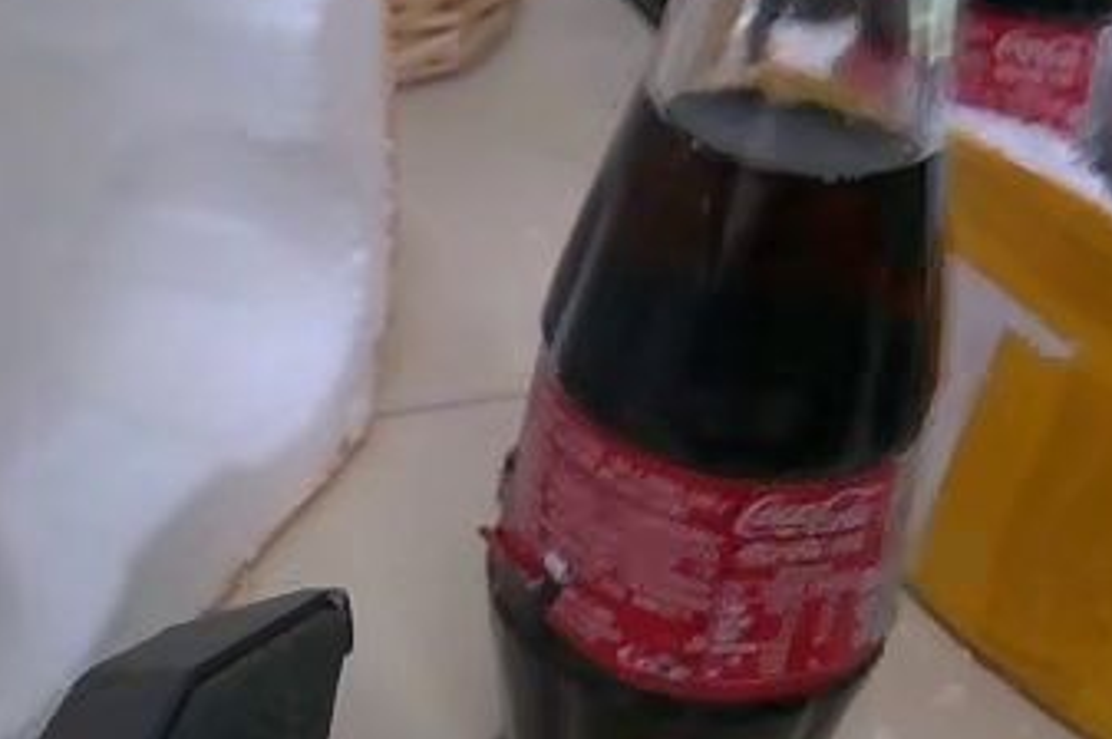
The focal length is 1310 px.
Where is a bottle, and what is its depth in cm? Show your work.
Location: (694, 529)
Edges: (544, 323), (921, 417)
Size in pixels = √((921 − 544)² + (417 − 323)²) = 389 px
Actual size ≈ 4.9 cm
Distance = focal length × actual size ÷ size in pixels = 1310 × 4.9 ÷ 389 = 16.5 cm
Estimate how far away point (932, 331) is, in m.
0.158
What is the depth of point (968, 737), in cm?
26.8
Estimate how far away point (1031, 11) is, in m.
0.260
